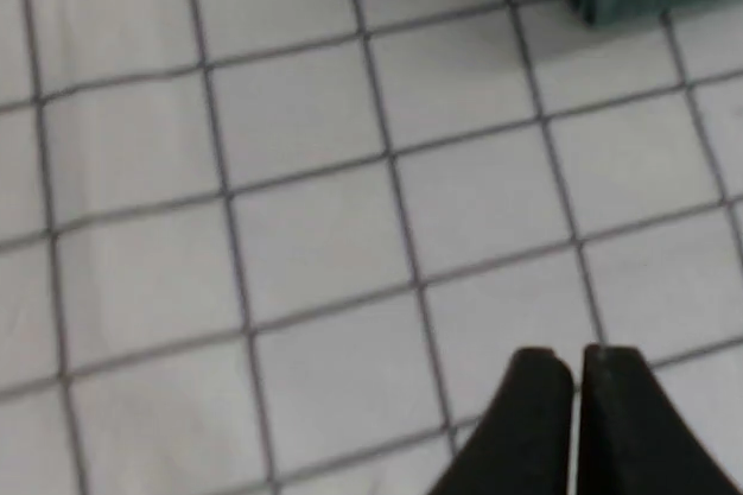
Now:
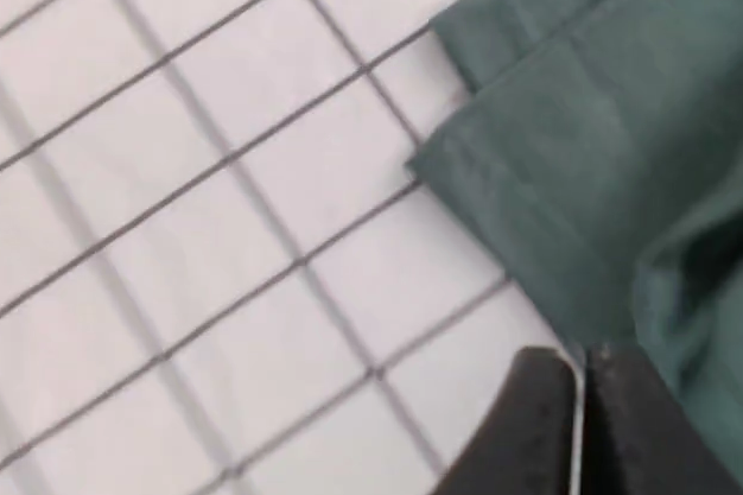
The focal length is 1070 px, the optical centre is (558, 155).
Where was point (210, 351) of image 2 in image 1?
out of view
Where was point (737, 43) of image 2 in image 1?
out of view
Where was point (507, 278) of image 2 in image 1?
out of view
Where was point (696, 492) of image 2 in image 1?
on the gripper
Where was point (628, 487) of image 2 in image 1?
on the gripper
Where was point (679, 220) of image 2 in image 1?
out of view
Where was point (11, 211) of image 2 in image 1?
out of view
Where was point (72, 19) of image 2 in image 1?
out of view
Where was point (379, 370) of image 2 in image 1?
out of view
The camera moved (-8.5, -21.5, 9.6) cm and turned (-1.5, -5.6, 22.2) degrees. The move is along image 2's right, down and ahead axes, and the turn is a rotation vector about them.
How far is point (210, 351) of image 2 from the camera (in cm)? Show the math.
In image 1: out of view, so can't triangulate
Depth ≈ 30.7 cm
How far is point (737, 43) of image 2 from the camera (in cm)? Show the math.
In image 1: out of view, so can't triangulate
Depth ≈ 29.9 cm
